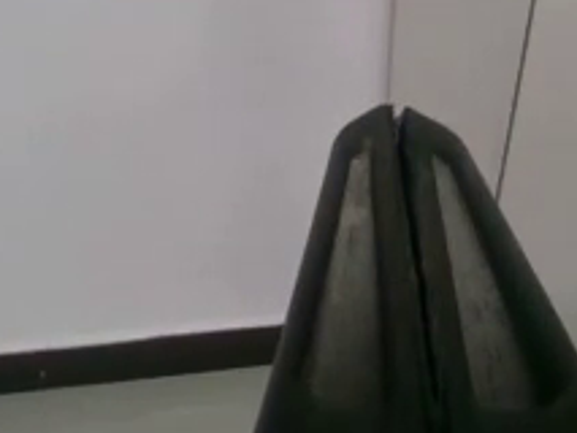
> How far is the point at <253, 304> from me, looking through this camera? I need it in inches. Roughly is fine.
About 30 in.
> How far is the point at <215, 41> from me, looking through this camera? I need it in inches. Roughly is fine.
About 23 in.
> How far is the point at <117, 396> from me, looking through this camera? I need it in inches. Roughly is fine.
About 32 in.
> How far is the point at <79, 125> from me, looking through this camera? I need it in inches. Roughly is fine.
About 24 in.
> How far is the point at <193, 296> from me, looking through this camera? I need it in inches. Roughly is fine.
About 30 in.
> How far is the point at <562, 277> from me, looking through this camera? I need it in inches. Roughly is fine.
About 18 in.
